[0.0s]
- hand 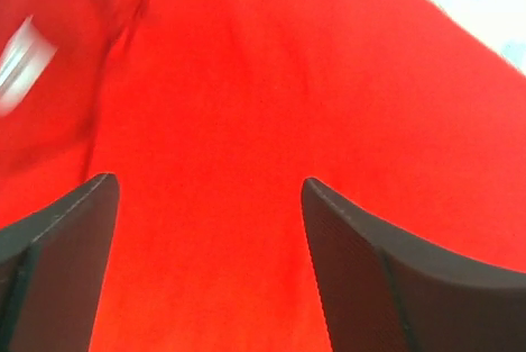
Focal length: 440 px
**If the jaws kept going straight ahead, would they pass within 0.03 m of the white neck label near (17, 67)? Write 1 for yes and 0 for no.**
0

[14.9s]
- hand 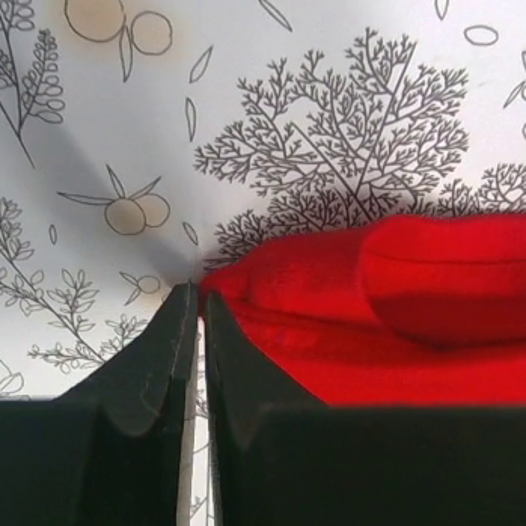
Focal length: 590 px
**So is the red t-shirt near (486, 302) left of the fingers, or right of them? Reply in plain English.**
Right.

